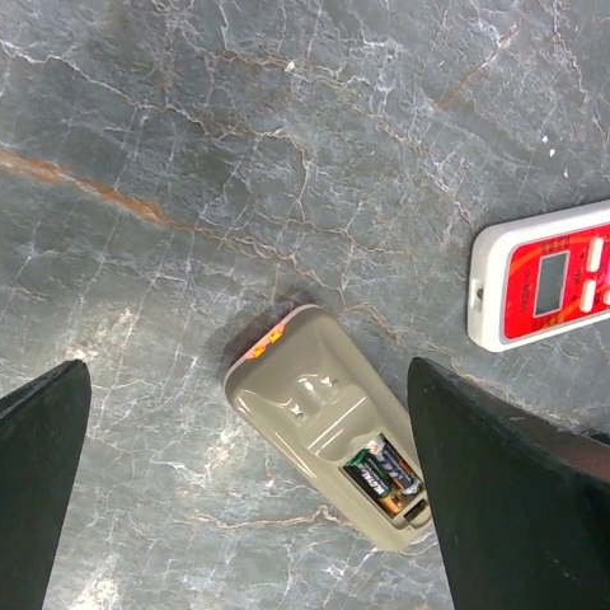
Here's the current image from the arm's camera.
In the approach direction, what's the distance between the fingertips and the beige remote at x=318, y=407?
about 1.7 cm
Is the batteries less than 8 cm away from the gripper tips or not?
no
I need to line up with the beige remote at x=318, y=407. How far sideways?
right 2.5 cm
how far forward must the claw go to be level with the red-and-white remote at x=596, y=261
about 7.9 cm
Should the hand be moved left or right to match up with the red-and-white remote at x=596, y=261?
right
